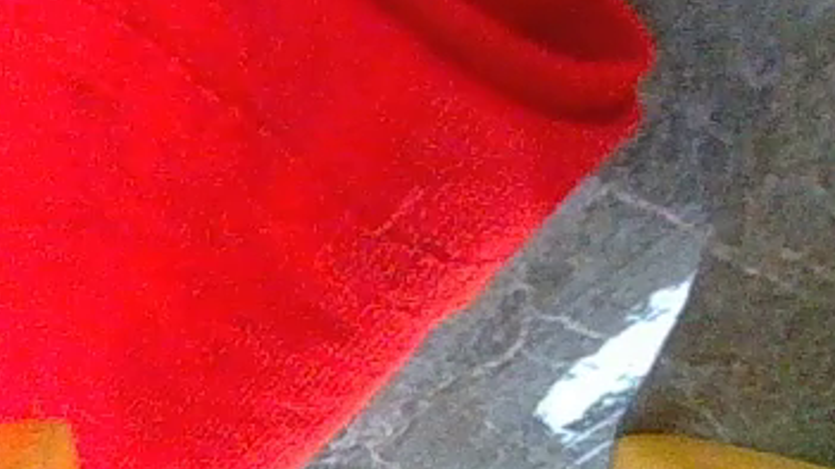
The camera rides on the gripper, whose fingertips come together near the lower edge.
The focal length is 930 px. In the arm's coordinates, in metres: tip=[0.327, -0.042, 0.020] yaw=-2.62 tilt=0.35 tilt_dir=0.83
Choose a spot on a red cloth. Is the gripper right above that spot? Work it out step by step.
Red cloth: at (29, 72)
Where the gripper would land: (363, 421)
Error right in the image ≈ -0.028 m
Error up in the image ≈ 0.040 m
Image right, in the arm's axes = (cos(yaw), sin(yaw)) = (cos(-2.62), sin(-2.62)) = (-0.867, -0.498)
Image up, in the arm's axes = (-sin(yaw), cos(yaw)) = (0.498, -0.867)
Move = error right × image right + error up × image up = -0.028 × (-0.867, -0.498) + 0.040 × (0.498, -0.867) = (0.044, -0.021) m
New position = tip + move = (0.327, -0.042) + (0.044, -0.021) = (0.371, -0.063) m
Distance to move = √(0.044² + (-0.021)²) = 0.049 m
Lined up (within 0.02 m)? 0.049 ≥ 0.02, so no
